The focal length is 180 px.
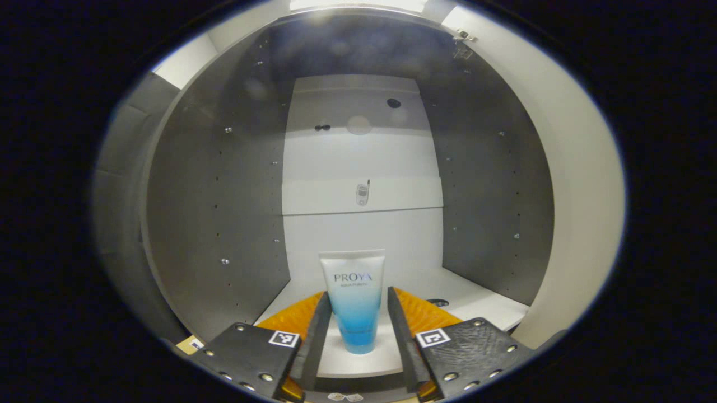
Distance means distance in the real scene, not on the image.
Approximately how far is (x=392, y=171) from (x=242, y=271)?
376mm

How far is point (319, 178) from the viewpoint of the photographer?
398 millimetres

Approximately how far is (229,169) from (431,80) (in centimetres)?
51.9

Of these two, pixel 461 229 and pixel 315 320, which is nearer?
pixel 315 320

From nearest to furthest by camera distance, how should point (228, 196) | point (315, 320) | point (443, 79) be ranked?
point (315, 320) → point (228, 196) → point (443, 79)

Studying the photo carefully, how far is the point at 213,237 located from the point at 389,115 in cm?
48.7

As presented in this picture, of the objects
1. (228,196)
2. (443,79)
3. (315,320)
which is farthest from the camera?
(443,79)

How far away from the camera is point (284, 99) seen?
0.356 m

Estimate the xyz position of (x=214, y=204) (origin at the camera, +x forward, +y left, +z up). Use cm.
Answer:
(14.6, 15.2, 0.0)

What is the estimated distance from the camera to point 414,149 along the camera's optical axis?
1.382 feet

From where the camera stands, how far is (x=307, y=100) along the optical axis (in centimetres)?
41.8

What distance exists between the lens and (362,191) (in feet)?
1.320

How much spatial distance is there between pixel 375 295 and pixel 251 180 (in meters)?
0.241

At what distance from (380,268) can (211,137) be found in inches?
8.75

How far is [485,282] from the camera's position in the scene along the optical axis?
0.748ft

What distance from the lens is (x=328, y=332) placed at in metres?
0.174

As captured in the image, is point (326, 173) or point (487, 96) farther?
point (326, 173)

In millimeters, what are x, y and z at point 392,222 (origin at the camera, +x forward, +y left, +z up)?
(401, -80, -47)

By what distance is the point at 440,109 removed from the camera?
35.3cm

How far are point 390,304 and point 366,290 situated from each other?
26 millimetres

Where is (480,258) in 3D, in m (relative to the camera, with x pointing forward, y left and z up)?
(0.256, -0.223, -0.111)

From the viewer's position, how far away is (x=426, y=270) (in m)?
0.388

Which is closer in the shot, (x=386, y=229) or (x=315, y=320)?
(x=315, y=320)
